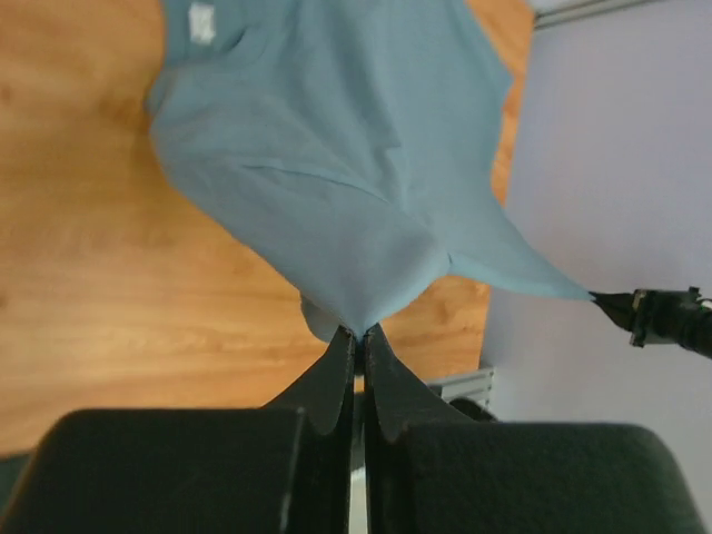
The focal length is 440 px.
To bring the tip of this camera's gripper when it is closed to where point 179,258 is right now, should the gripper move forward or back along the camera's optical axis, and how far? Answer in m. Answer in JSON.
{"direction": "forward", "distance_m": 0.245}

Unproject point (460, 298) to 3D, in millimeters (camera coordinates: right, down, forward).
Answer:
(172, 51, 774)

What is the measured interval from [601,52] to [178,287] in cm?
86.1

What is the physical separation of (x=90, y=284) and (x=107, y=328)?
0.040 m

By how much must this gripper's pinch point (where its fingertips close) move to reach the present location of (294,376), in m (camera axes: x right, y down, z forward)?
(-0.081, 0.106, 0.365)

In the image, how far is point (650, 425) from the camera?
0.719m

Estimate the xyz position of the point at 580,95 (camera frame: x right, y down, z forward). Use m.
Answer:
(0.420, -0.339, 0.833)

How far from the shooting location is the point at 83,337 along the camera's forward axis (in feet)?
1.131

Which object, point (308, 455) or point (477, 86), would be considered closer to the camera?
point (308, 455)

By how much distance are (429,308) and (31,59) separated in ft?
1.873

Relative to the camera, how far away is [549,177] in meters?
0.859

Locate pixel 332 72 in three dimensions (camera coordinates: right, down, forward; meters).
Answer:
(-0.033, -0.204, 0.446)

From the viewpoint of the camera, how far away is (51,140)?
313 millimetres

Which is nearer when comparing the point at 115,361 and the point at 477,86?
the point at 115,361

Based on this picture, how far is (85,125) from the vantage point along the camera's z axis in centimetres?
32.7

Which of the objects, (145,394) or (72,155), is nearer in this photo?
(72,155)

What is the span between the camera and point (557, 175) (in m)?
0.848

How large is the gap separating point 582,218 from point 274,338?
0.633 meters

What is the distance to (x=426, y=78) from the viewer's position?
1.857 ft

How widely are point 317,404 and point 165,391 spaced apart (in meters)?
0.375

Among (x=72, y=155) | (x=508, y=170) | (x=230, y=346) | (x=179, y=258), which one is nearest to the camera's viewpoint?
(x=72, y=155)

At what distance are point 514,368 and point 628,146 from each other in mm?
470

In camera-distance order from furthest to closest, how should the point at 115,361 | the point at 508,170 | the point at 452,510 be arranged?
the point at 508,170 > the point at 115,361 > the point at 452,510

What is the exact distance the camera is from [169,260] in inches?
15.25

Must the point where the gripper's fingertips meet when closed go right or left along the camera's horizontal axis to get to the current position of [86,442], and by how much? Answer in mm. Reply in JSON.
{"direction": "left", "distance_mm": 20}

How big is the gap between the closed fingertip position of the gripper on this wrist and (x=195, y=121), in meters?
0.267

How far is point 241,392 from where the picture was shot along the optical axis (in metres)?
0.463
